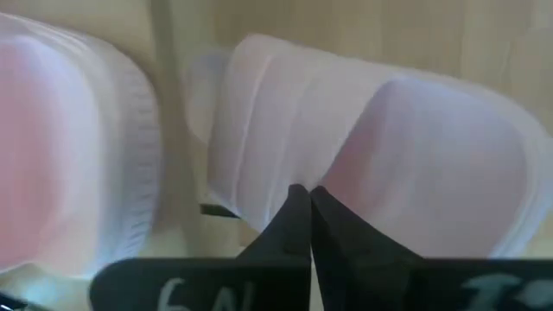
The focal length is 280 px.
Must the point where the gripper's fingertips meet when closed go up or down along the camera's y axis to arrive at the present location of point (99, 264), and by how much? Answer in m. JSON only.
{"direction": "down", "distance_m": 0.067}

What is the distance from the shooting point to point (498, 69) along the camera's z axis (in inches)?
6.85

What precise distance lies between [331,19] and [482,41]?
99mm

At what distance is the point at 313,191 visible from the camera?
9.8 cm

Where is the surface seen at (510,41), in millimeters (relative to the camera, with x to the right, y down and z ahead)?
(142, -69, 169)

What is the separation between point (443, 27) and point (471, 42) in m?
0.020

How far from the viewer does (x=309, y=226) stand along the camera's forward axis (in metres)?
0.072

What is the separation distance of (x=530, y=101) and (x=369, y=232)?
0.574 ft

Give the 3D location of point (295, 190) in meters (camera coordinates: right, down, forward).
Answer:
(0.007, 0.013, 0.098)

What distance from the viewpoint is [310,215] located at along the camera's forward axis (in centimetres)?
8.2

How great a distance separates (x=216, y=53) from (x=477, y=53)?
0.192 metres

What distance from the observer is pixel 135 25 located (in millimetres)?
263

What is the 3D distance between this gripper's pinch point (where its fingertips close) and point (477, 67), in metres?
0.156

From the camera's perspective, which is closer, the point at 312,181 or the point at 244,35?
the point at 312,181

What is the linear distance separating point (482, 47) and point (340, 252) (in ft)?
0.604

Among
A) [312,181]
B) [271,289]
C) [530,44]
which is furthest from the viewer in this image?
[530,44]

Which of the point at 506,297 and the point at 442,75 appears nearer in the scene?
the point at 506,297

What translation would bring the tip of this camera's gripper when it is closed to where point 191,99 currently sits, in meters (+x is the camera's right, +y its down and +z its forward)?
(-0.088, -0.068, 0.145)

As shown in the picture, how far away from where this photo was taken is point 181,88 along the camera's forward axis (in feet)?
0.841

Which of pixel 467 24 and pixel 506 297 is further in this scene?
pixel 467 24

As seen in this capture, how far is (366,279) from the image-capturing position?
5.0 cm

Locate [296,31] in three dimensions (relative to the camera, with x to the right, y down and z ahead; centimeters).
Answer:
(1.6, -9.7, 22.1)

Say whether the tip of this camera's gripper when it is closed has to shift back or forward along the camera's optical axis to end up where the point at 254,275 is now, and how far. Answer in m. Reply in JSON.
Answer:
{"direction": "back", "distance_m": 0.074}

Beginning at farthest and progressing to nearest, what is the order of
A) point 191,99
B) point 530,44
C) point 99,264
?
1. point 191,99
2. point 99,264
3. point 530,44

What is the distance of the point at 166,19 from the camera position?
0.845ft

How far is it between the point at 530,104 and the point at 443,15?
0.076 meters

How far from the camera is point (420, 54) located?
190 mm
